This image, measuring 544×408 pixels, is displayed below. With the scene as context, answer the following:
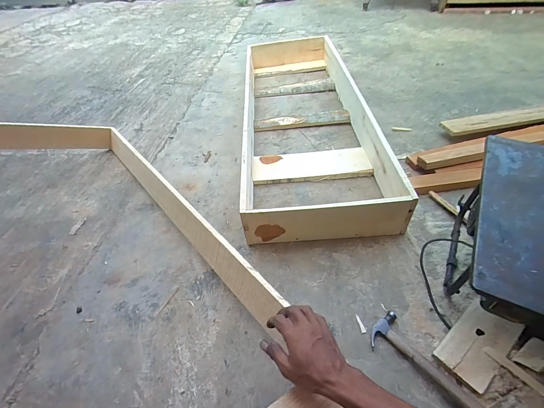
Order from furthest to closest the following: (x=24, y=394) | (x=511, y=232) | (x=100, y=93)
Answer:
(x=100, y=93) > (x=24, y=394) > (x=511, y=232)

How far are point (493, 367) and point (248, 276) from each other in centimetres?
53.3

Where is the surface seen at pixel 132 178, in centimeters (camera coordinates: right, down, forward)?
(-55.3, -10.2, 109.4)

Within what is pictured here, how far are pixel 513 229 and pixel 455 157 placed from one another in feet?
1.47

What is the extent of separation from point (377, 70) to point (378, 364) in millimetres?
1501

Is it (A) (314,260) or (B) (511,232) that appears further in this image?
(A) (314,260)

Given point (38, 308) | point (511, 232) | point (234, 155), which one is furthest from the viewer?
point (234, 155)

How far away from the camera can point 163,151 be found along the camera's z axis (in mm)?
1215

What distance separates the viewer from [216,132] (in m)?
1.28

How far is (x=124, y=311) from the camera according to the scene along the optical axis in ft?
2.40

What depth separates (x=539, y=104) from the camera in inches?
47.83

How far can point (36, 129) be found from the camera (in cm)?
104.1

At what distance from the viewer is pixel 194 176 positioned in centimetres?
108.7

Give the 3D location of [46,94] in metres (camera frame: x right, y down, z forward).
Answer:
(-1.337, -0.650, 1.636)

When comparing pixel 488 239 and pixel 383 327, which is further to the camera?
pixel 383 327

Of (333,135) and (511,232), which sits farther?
(333,135)

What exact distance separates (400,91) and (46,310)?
164.3cm

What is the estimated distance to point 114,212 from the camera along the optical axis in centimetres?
98.7

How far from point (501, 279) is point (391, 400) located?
0.942ft

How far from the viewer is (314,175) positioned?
1013mm

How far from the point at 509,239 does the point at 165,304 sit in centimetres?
78.6

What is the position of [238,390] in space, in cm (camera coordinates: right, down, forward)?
(-7.2, 39.7, 58.8)

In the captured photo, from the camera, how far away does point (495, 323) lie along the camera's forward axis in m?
0.61
